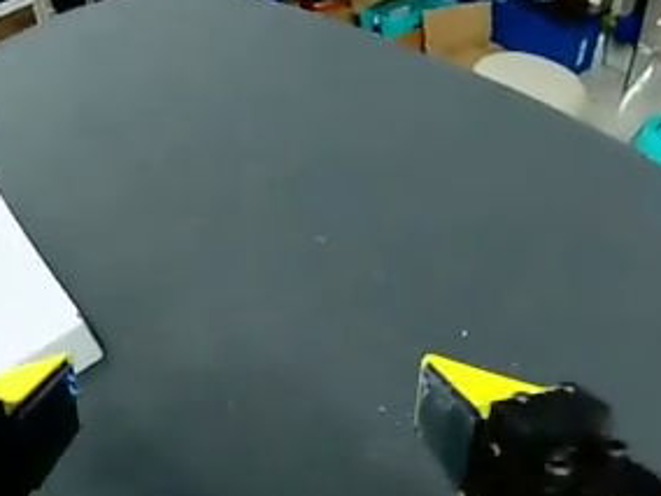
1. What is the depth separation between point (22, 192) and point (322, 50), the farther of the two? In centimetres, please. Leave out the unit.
17.8
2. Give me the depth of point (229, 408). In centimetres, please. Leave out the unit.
25.8
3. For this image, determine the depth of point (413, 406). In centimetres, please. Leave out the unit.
26.1
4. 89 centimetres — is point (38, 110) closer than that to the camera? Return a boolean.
true
